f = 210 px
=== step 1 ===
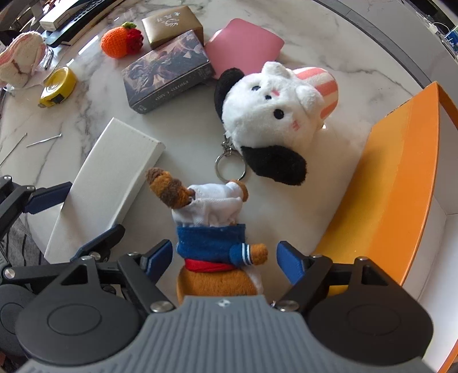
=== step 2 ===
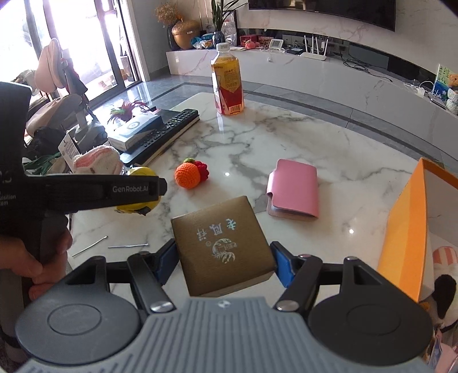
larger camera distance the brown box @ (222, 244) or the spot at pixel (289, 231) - The spot at pixel (289, 231)
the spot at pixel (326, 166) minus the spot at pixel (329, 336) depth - 12.3 in
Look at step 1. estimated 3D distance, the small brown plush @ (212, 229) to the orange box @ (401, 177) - 5.3 in
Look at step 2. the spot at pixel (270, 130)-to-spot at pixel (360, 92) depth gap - 28.5 in
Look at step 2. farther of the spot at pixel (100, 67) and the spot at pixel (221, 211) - The spot at pixel (100, 67)
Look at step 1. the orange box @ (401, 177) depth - 4.4 in
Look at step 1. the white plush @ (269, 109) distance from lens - 5.2 in
